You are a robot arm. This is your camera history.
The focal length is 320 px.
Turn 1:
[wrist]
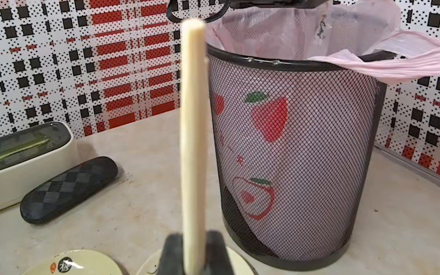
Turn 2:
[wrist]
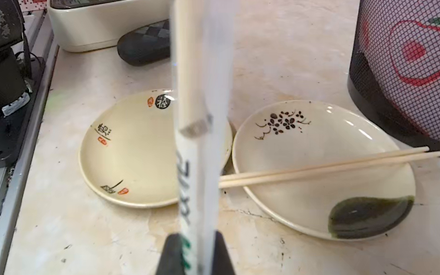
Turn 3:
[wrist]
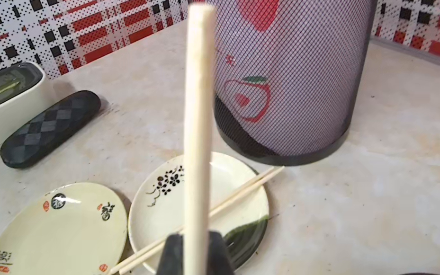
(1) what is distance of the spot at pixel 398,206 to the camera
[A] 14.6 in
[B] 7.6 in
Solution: [A]
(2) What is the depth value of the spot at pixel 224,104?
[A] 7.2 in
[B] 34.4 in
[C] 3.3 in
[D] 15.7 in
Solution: [D]
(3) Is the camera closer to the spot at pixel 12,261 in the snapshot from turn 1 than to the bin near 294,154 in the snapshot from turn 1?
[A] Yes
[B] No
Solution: [B]
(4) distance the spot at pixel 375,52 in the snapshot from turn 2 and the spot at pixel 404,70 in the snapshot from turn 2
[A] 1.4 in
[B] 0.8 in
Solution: [A]
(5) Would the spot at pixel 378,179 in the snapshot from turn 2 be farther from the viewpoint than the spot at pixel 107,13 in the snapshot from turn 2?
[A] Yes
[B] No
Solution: [B]
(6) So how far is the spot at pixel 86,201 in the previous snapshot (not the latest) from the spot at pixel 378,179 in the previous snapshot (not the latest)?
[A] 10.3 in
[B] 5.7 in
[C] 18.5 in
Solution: [A]
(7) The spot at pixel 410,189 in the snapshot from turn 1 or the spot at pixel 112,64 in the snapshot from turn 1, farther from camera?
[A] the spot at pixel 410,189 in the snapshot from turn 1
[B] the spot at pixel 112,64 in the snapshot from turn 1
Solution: [B]
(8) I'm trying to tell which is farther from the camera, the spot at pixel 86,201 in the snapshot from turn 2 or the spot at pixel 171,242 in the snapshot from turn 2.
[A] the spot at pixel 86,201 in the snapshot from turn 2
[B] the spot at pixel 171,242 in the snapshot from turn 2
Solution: [A]
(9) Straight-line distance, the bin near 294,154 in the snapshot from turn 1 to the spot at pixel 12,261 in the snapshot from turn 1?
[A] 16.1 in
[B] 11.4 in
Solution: [A]
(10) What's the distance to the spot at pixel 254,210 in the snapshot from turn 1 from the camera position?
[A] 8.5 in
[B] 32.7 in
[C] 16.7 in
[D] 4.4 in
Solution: [C]
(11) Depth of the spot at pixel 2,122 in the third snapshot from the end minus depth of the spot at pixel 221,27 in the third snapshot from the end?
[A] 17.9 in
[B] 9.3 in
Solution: [B]
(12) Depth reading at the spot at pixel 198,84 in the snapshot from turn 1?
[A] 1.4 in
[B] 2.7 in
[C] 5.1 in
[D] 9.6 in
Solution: [B]
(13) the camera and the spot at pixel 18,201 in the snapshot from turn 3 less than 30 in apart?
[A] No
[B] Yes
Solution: [B]
